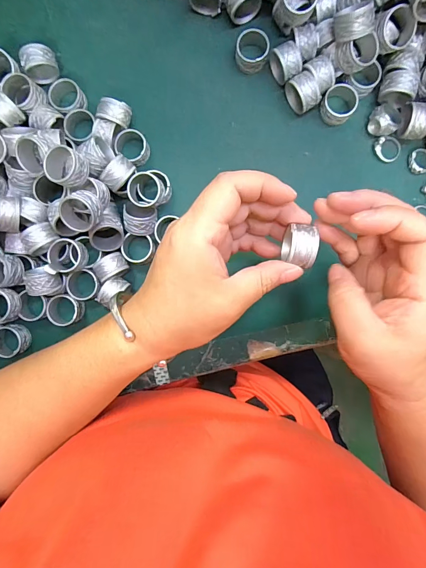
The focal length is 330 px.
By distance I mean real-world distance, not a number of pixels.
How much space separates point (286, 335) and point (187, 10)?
0.299 metres

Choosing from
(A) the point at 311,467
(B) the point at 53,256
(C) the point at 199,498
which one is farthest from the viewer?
(B) the point at 53,256

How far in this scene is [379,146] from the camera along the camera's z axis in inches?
11.07

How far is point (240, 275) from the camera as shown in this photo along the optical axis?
195mm

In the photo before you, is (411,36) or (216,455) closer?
(216,455)

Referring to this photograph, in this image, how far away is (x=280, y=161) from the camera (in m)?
0.291

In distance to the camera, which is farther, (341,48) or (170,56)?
(170,56)

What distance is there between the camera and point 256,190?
18.1cm

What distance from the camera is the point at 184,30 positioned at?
0.290 m

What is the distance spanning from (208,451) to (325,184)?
236 mm

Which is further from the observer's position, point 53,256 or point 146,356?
point 53,256

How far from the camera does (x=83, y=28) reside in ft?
0.957

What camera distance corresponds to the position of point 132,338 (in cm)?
19.2

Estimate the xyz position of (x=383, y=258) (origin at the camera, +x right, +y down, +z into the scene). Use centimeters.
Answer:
(10.9, -1.7, 21.0)

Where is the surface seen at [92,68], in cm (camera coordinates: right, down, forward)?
(-10.8, -19.3, 29.3)

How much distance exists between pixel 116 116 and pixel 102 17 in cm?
10.4

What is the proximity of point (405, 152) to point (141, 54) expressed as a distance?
0.249 m

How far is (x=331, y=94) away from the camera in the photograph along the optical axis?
0.284 metres

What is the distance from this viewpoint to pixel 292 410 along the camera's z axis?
31.8cm

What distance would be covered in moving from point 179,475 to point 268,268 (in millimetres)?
132

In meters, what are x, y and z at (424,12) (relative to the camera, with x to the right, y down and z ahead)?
(0.158, -0.202, 0.244)

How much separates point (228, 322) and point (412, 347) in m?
0.107

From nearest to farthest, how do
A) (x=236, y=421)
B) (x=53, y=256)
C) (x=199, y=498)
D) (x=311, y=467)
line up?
(x=199, y=498) → (x=311, y=467) → (x=236, y=421) → (x=53, y=256)
